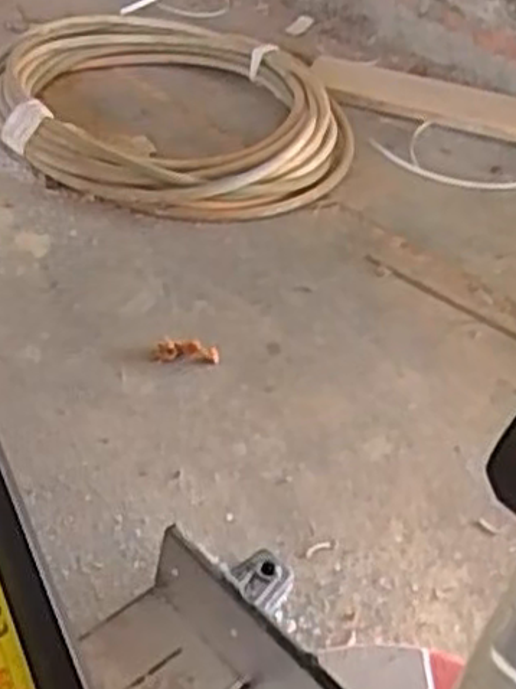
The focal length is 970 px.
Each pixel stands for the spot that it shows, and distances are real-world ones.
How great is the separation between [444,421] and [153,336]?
0.881ft

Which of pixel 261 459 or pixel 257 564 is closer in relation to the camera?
pixel 257 564

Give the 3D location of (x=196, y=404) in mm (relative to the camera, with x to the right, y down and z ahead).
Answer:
(-54, 50, 838)

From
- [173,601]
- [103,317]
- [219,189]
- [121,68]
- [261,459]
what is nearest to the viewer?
[173,601]

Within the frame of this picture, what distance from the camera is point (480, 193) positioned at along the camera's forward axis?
1.14 metres

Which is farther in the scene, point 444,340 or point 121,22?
point 121,22

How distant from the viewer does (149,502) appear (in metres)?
0.76

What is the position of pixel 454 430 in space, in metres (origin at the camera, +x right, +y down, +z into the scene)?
(0.167, 0.071, 0.860)

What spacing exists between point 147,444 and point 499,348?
355mm

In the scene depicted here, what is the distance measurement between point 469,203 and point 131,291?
42.0cm

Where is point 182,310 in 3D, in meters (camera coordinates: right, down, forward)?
(-0.074, -0.033, 0.929)

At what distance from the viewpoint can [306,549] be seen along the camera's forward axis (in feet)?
2.44

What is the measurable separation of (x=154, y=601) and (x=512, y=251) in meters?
0.60

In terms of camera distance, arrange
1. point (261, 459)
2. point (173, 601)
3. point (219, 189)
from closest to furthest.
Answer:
point (173, 601) → point (261, 459) → point (219, 189)

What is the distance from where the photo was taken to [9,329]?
34.29 inches

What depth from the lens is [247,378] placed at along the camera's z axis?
34.34 inches

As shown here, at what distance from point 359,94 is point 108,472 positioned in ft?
2.32

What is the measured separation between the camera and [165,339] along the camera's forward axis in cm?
88.7

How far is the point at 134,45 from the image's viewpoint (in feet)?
4.12

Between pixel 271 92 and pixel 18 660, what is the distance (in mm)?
1047

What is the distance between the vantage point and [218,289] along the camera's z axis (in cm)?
95.3

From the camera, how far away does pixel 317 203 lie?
108.1 centimetres
